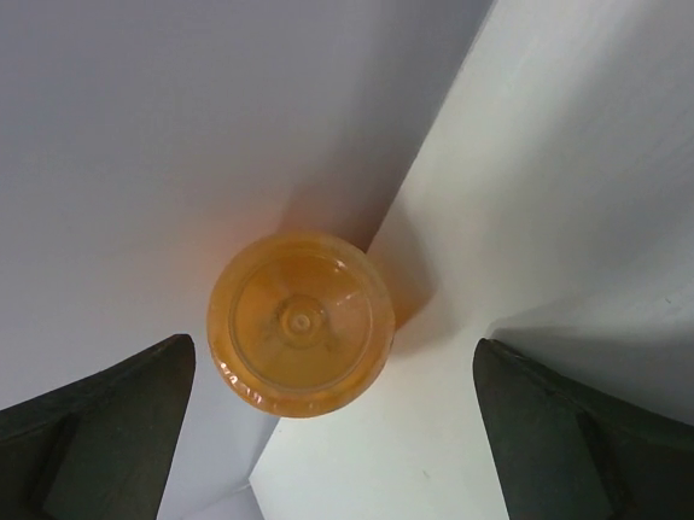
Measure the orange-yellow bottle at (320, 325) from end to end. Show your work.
Physical size ~ 6.0 cm
Opposite edges: (208, 325), (394, 325)
Apparent size = 394 - 208 = 186 px
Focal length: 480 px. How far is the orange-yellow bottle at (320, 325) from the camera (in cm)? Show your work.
Depth = focal length * physical size / apparent size = 480 * 6.0 / 186 = 15.5 cm
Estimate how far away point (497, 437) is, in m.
0.13
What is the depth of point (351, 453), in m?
0.28
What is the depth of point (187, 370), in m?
0.14
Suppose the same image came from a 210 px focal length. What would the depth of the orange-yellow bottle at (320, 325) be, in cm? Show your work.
Depth = focal length * physical size / apparent size = 210 * 6.0 / 186 = 6.8 cm
